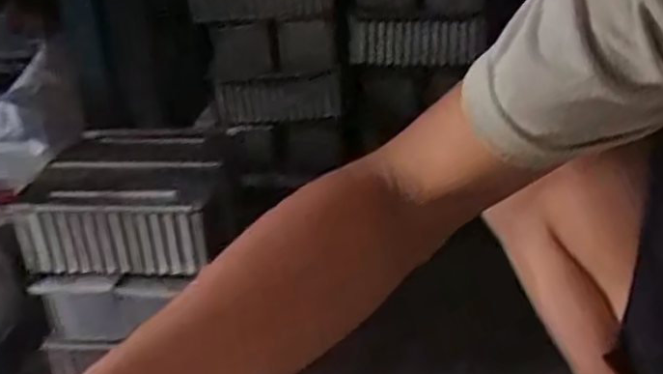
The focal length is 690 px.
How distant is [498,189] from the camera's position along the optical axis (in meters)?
0.371

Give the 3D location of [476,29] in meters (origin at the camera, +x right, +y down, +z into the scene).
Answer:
(0.213, -0.232, 1.022)

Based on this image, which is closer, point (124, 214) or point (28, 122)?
point (124, 214)

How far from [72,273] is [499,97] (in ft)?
1.864

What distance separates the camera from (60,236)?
71.4 cm

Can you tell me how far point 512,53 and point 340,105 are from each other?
775mm

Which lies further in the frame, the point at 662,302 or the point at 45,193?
the point at 45,193

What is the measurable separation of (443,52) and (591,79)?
2.454ft

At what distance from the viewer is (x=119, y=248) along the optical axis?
717 mm

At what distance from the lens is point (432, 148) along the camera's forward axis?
0.361m

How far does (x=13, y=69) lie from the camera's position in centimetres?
154.0

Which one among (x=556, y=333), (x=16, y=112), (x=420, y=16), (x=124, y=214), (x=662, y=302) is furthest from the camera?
(x=16, y=112)

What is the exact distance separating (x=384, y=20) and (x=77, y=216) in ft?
1.787

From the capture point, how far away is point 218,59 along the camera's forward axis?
114.6 centimetres

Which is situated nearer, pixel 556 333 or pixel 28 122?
pixel 556 333

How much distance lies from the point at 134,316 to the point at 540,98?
575 mm

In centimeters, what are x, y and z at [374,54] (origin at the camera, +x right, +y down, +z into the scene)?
(6.5, -19.7, 103.1)

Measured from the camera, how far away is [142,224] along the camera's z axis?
694mm

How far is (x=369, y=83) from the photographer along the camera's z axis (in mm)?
1056

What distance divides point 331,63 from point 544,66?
774mm

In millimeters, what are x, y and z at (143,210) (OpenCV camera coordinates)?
(-187, 23, 690)

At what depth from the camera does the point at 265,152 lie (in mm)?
1087

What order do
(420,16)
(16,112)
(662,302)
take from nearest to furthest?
(662,302) → (420,16) → (16,112)
